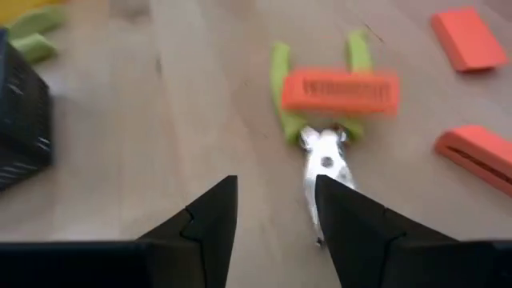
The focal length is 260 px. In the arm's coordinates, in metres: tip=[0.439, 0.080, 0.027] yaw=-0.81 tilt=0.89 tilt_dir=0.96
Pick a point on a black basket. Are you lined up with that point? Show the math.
Black basket: pixel (26, 100)
Going straight down, the gripper lands at: (290, 209)
Gap right in the picture ~ -0.183 m
Gap up in the picture ~ 0.079 m
Picture right, in the arm's axes = (cos(yaw), sin(yaw)) = (cos(-0.81), sin(-0.81)) = (0.689, -0.724)
Picture up, in the arm's axes = (-sin(yaw), cos(yaw)) = (0.724, 0.689)
Move = gap right * picture right + gap up * picture up = -0.183 * (0.689, -0.724) + 0.079 * (0.724, 0.689) = (-0.069, 0.187) m
Target = tip + move = (0.439, 0.080) + (-0.069, 0.187) = (0.370, 0.267) m
Length of the move = sqrt((-0.069)**2 + 0.187**2) = 0.199 m
Lined up (within 0.02 m)? 0.199 >= 0.02, so no
